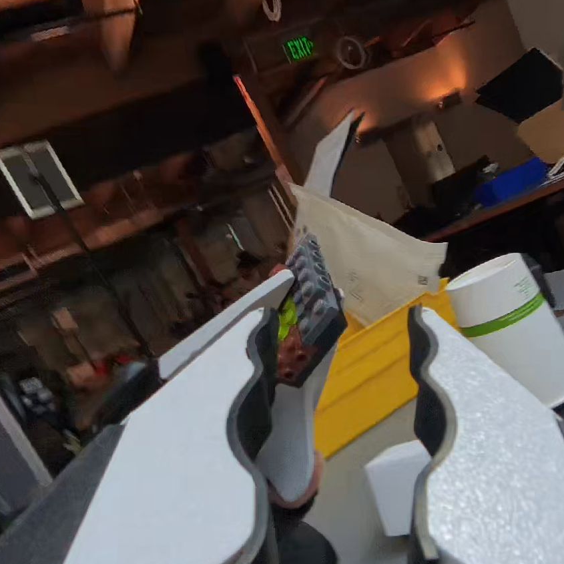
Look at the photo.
**Question:** depth of point <165, 451>
**Answer:** Around 87 mm

**Question:** Which one is more in the foreground, the yellow bin at <372, 373> or the small white box at <394, 491>?
**Answer:** The small white box

**Question:** What's the distance between the small white box at <394, 491> and the white paper cup at <511, 332>?
**Answer:** Around 150 mm

**Question:** From the camera, how far is the white paper cup at <511, 332>?
**Answer:** Around 380 mm

**Question:** which one closer to camera, point <6, 87> or point <101, 464>?
**Answer:** Point <101, 464>

